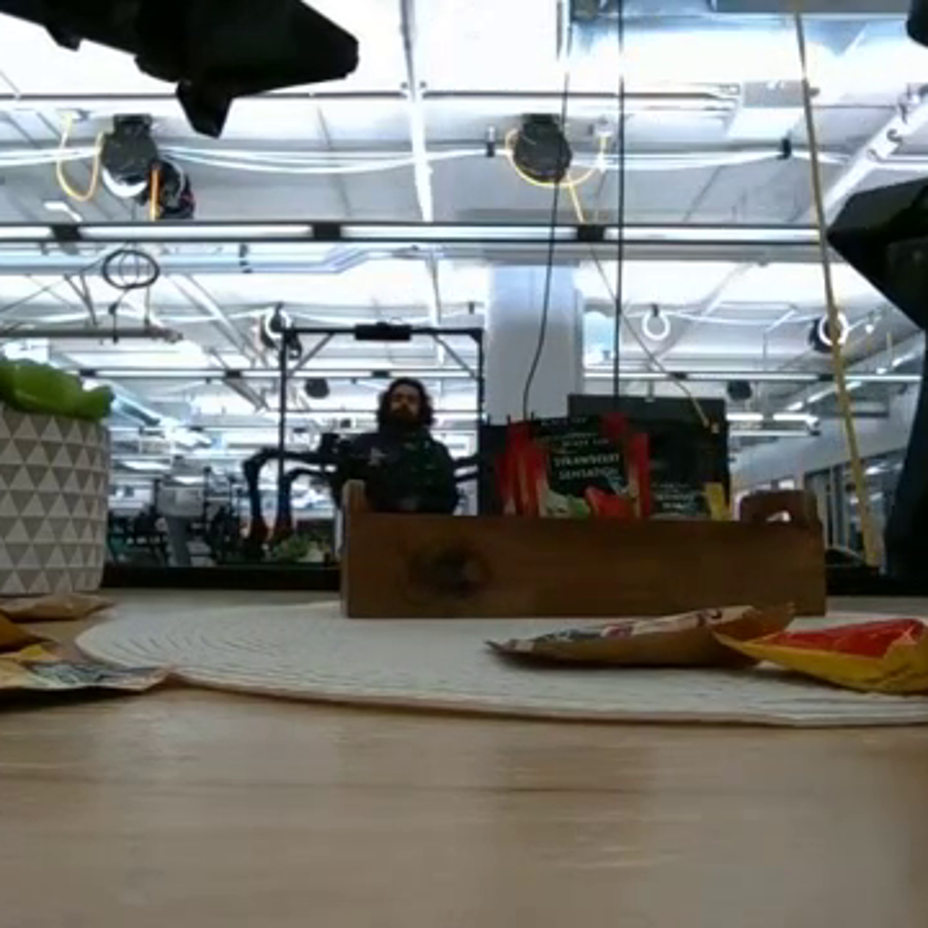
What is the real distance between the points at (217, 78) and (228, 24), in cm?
3.8
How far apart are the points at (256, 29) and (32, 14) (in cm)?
10.5
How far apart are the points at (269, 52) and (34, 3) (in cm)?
10.4
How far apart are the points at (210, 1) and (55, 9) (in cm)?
7.3
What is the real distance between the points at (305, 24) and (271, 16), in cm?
1.5
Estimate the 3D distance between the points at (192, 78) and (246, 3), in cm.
6.3
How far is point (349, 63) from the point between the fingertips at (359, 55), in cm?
0.7
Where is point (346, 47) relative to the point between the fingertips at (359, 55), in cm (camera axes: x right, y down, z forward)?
-0.5, 0.1, -1.0
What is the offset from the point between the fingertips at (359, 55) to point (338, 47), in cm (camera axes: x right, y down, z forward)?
-0.8, 0.2, -1.1
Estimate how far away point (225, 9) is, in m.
0.374
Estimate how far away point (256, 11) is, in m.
0.375
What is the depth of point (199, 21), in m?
0.359
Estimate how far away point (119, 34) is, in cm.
37.8
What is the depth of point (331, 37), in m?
0.384
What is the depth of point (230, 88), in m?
0.409
